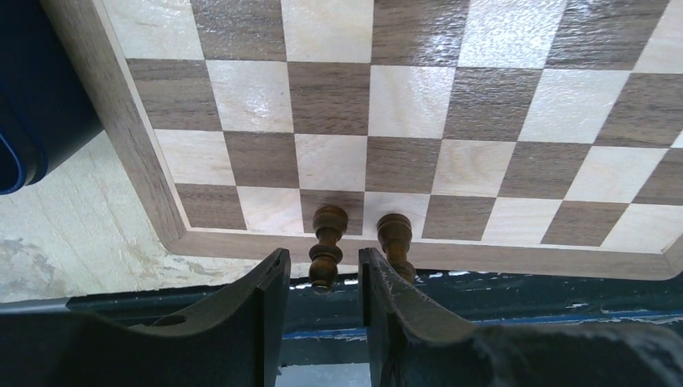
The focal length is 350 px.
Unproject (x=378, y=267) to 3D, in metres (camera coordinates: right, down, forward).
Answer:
(0.011, 0.023, 0.116)

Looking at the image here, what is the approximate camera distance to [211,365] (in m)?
0.060

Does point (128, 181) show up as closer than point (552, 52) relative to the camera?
No

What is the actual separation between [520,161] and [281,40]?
0.108 meters

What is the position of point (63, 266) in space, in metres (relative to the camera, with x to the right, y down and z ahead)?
(-0.212, 0.052, 0.256)

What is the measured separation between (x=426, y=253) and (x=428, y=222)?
0.024m

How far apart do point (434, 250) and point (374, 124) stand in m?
0.082

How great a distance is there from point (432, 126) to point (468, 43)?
0.033 metres

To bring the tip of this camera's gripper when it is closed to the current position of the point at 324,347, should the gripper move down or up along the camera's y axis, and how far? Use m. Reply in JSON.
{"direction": "down", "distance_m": 0.102}

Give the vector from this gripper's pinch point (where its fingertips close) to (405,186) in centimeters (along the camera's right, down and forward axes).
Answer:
(3.5, -3.0, 1.1)

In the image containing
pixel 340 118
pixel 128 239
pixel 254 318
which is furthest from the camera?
pixel 128 239

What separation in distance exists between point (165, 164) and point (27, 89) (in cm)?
5.3

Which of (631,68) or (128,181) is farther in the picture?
(128,181)

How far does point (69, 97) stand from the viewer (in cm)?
13.3

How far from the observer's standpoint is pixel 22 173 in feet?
0.399

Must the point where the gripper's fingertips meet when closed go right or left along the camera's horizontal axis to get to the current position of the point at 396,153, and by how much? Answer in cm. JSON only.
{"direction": "right", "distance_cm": 2.9}

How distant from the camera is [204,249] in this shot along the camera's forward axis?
0.197 m

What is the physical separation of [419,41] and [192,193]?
12.4cm

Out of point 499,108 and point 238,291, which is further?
point 499,108

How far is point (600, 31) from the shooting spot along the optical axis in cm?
11.3

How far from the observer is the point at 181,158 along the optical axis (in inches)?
6.16

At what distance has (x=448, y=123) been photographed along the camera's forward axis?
138mm

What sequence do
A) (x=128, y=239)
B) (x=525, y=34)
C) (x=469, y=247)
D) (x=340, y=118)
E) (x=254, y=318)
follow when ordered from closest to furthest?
(x=254, y=318) → (x=525, y=34) → (x=340, y=118) → (x=469, y=247) → (x=128, y=239)

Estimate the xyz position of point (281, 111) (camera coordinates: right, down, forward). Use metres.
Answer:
(-0.026, -0.034, 0.138)

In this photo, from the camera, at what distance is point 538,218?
167mm

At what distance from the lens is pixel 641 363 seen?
3.1 cm

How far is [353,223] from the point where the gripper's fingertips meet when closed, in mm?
33
